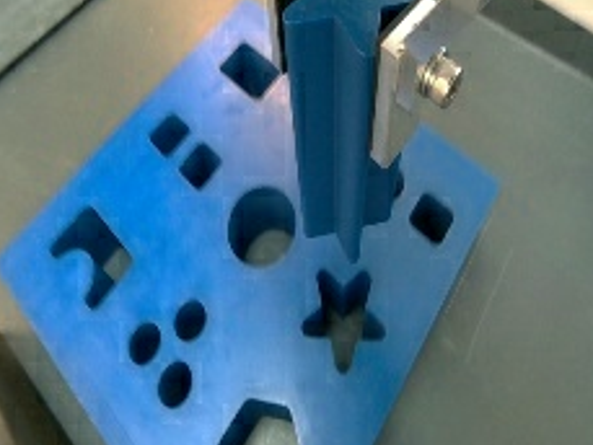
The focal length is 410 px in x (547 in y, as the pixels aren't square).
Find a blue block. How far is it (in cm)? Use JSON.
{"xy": [133, 280], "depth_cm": 24.2}
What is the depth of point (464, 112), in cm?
34.4
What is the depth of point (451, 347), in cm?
26.8
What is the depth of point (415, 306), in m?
0.230
